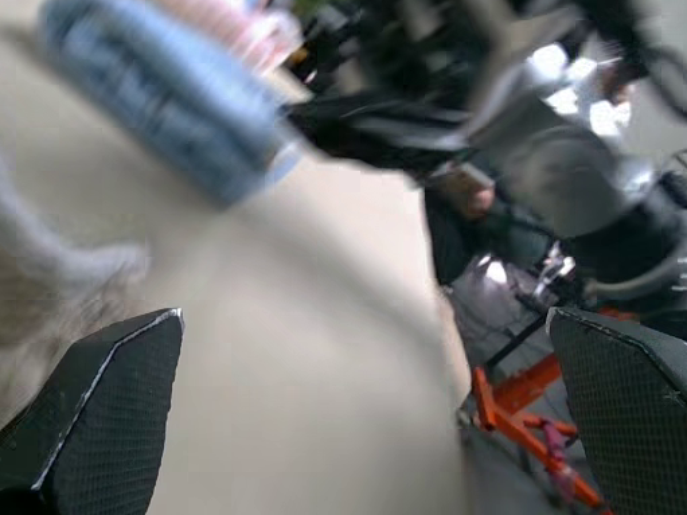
Which is at less depth: pixel (491,19) or pixel (278,223)?

It looks like pixel (491,19) is nearer.

If I'm looking through this camera, how far away is pixel (10,370)?

4.4 in from the camera.

Estimate the real-world distance between pixel (491,19) and pixel (108,182).

approx 6.9 in

Tell me how far into the scene pixel (629,254) sits, measured from the camera.

I'd estimate 11.9 in.

Quick check: how far is pixel (278,223) from pixel (10,370)?

~8.8 in

Give me the depth of pixel (658,488).

About 2.7 in.

How far back from the lens is pixel (108,182)?

9.5 in, roughly.

